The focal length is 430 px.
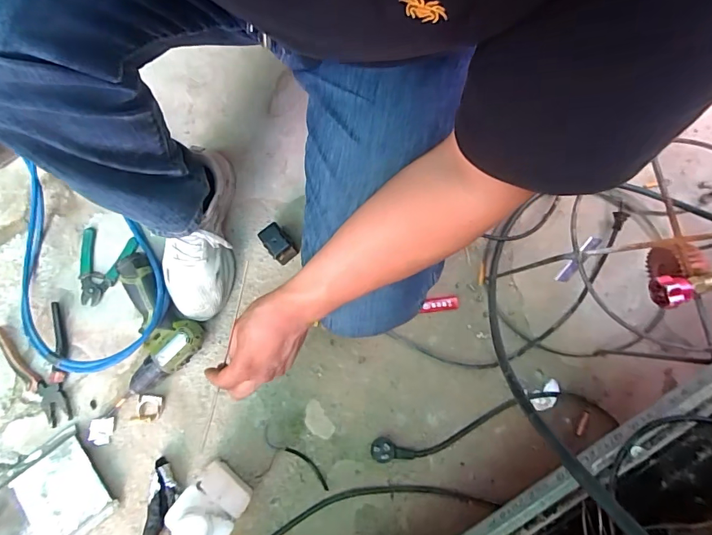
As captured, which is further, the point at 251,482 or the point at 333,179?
the point at 251,482

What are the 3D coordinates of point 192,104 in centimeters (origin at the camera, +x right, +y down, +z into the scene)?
(-29.9, -29.9, 74.1)

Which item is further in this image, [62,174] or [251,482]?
[251,482]

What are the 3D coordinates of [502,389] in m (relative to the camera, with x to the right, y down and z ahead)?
(0.223, 0.183, 0.692)

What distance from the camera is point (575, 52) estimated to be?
234mm

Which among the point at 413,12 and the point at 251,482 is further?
the point at 251,482

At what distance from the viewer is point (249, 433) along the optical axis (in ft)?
2.256

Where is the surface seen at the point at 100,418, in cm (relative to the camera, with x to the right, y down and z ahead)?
(-40.6, 23.7, 67.7)

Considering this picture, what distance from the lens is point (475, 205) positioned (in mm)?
352

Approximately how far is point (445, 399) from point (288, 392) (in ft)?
0.810

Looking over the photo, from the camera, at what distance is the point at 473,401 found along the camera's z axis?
0.693 meters

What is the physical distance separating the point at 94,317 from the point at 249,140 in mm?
402

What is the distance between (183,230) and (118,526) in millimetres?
464

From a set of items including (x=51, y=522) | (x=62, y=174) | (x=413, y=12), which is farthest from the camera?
(x=51, y=522)

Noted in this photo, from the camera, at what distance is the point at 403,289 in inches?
19.17

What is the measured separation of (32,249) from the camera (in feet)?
2.194

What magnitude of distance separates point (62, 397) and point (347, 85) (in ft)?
2.126

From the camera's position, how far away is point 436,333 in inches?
27.88

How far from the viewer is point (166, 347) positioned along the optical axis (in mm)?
653

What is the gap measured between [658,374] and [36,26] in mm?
875

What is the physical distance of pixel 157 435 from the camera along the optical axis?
690 mm

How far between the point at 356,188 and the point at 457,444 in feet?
1.472

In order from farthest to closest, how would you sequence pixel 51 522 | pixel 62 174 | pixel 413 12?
pixel 51 522
pixel 62 174
pixel 413 12
